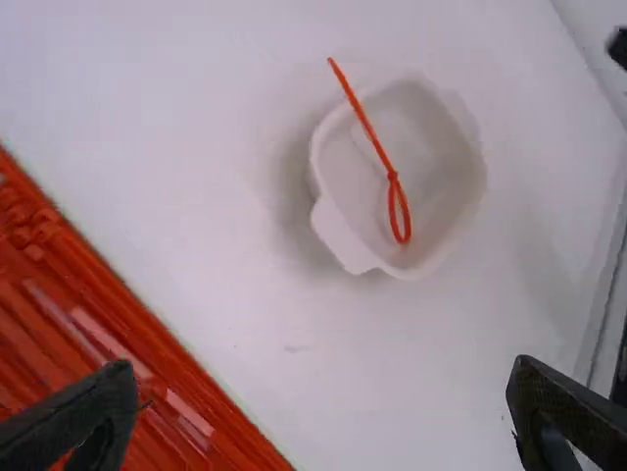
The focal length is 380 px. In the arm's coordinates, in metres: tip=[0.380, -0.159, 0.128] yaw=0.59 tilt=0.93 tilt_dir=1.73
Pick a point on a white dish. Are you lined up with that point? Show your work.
White dish: pixel (342, 240)
Spot straight below the gripper: (195, 380)
Error right in the image ≈ 0.081 m
Error up in the image ≈ 0.089 m
Image right, in the arm's axes = (cos(yaw), sin(yaw)) = (cos(0.59), sin(0.59)) = (0.831, 0.556)
Image up, in the arm's axes = (-sin(yaw), cos(yaw)) = (-0.556, 0.831)
Move = error right × image right + error up × image up = 0.081 × (0.831, 0.556) + 0.089 × (-0.556, 0.831) = (0.018, 0.119) m
New position = tip + move = (0.380, -0.159) + (0.018, 0.119) = (0.398, -0.040) m
Length of the move = √(0.018² + 0.119²) = 0.120 m
Lined up (within 0.02 m)? 0.120 ≥ 0.02, so no
